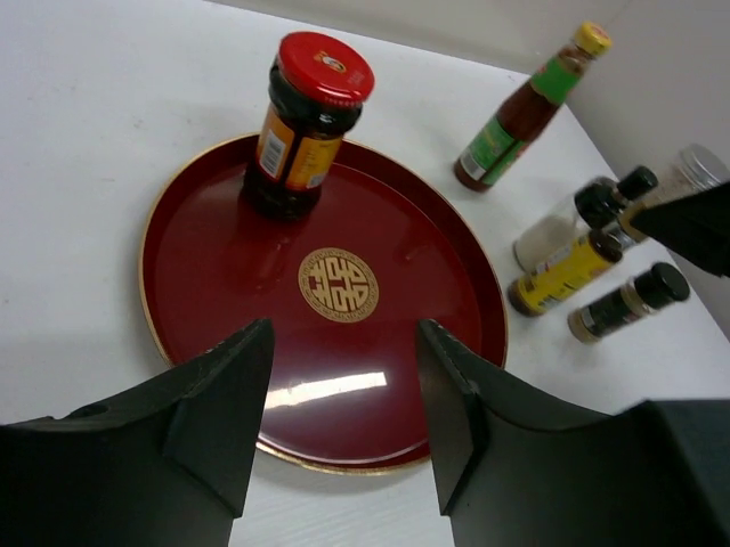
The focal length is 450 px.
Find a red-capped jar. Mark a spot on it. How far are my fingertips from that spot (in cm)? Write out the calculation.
Where the fingertips would meet: at (342, 329), depth ≈ 14.9 cm
Red-capped jar: at (321, 79), depth ≈ 27.3 cm
Ahead = object depth - fingertip depth = 27.3 - 14.9 = 12.4 cm
Right of the fingertips ≈ -1.7 cm
Down from the fingertips ≈ -14.1 cm
Straight-line distance = sqrt(ahead^2 + right^2 + down^2) = sqrt(12.4^2 + (-1.7)^2 + (-14.1)^2) = 18.9 cm
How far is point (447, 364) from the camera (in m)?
0.102
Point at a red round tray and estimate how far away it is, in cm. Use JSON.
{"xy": [383, 256], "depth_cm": 40.3}
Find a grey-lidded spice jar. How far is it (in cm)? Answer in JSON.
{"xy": [659, 287], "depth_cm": 38.5}
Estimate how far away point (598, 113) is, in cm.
77.5
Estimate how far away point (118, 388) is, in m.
0.268
